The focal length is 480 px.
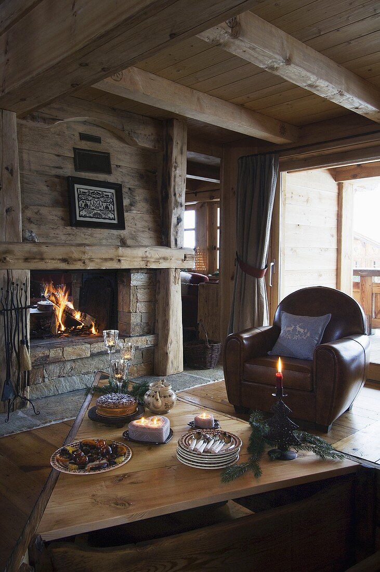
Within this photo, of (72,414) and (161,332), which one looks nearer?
(72,414)

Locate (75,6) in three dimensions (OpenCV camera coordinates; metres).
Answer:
(-0.51, -1.25, 2.13)

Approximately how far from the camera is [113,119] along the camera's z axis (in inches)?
160

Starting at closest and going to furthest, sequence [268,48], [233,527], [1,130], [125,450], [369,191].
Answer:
1. [233,527]
2. [125,450]
3. [268,48]
4. [1,130]
5. [369,191]

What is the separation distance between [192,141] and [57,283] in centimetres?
202

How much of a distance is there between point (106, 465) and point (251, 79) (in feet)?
9.49

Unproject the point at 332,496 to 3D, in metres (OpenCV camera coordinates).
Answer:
(0.52, 0.76, 1.72)

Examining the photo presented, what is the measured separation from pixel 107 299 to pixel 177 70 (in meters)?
2.15

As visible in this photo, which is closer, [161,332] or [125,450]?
[125,450]

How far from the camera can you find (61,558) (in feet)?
4.39

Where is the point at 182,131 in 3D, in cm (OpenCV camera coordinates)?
(-7, -145, 446)

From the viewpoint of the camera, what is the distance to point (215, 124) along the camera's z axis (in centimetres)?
406

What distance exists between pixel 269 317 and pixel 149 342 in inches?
51.4

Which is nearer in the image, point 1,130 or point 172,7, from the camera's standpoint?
point 172,7

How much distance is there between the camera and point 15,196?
3441 mm

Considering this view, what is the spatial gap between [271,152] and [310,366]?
2.50 meters

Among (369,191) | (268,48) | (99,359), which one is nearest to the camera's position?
(268,48)

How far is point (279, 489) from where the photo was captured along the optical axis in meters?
1.93

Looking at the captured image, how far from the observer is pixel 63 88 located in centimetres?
270

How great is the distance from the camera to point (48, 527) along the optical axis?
4.51ft

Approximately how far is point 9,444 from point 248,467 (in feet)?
5.81

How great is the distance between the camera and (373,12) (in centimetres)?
255

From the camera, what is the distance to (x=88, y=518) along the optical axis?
1426 millimetres
